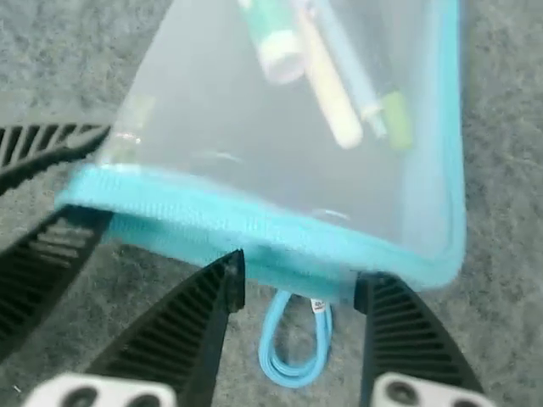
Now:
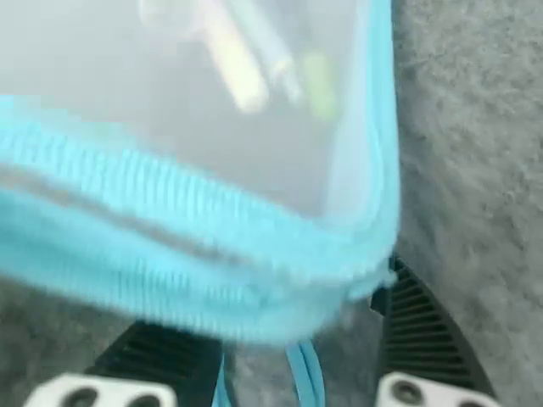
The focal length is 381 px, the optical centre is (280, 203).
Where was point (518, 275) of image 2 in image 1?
[478, 295]
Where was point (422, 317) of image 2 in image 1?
on the gripper
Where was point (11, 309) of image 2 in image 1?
[117, 251]
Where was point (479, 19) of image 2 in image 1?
[525, 81]
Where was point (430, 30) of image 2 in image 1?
[481, 84]
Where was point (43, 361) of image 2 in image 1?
[139, 291]
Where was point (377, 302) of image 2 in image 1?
on the gripper
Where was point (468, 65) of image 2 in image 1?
[500, 124]
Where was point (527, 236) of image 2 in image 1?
[494, 269]
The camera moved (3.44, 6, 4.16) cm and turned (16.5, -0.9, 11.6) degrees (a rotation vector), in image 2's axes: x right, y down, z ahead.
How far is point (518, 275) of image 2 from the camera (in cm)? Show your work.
In image 1: (478, 295)
Lens distortion: small
With the camera's turn undone = (478, 295) rotated by (-16.5, 0.9, -11.6) degrees = (535, 374)
Shift in y = 374 - 275 = 99 px
Pixels from centre = 374 - 203 = 171 px
Depth = (focal length * move down - pixels from centre * move ahead) / shift = (381 * 6 - 171 * 4.16) / 99 = (2286 - 711.36) / 99 = 1574.64 / 99 = 15.9 cm
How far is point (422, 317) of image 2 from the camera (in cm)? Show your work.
In image 1: it moves with the camera, so can't triangulate
Depth ≈ 9.6 cm
